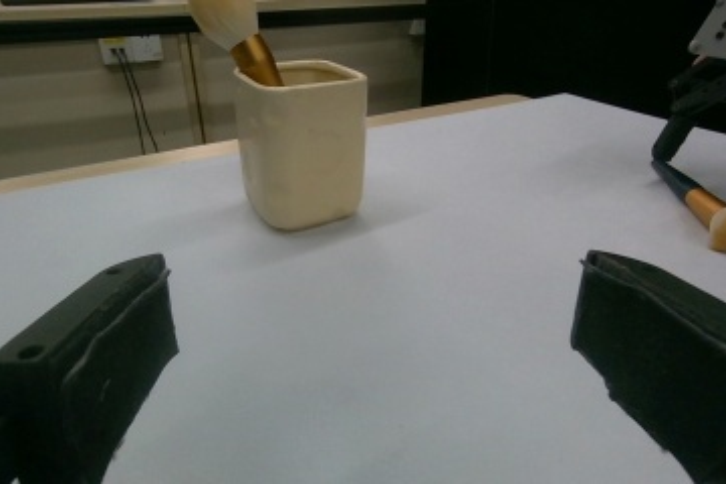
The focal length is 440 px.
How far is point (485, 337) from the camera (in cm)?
24.5
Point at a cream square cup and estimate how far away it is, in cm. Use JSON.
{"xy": [301, 119], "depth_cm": 28.9}
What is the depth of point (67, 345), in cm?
6.2
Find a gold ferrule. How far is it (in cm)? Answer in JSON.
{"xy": [253, 55], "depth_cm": 30.5}
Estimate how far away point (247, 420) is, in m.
0.201
